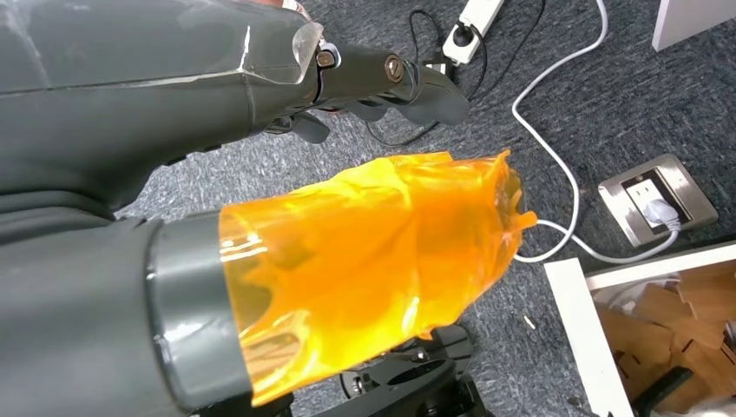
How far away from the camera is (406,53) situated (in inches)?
25.75

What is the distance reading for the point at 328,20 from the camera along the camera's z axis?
71.8cm
